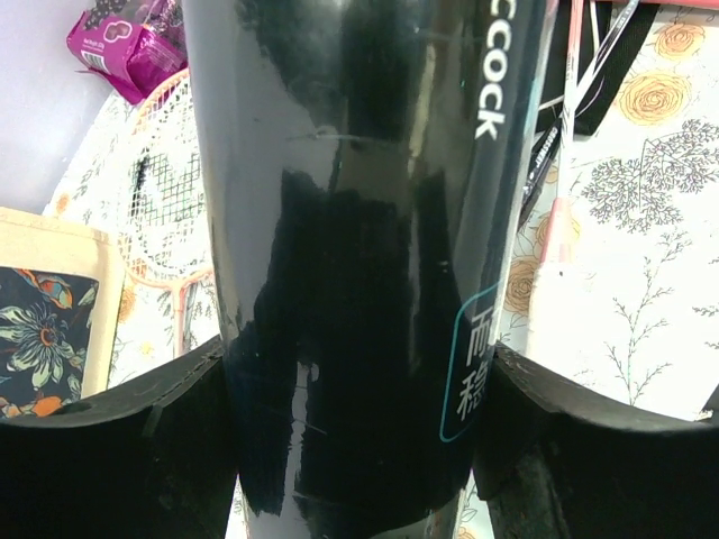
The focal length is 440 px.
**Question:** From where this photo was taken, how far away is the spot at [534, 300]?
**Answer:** Approximately 0.250 m.

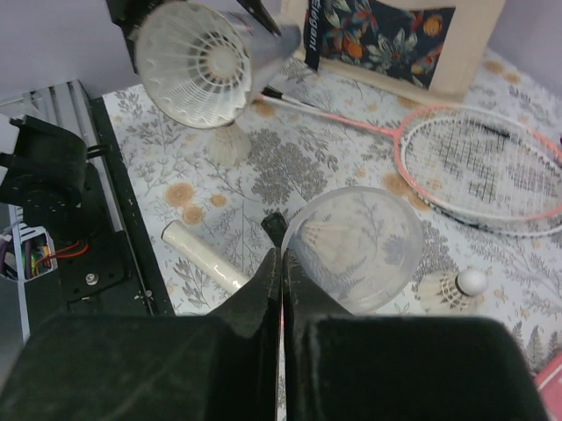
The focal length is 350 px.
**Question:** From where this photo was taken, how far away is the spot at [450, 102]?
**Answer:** Approximately 0.554 m.

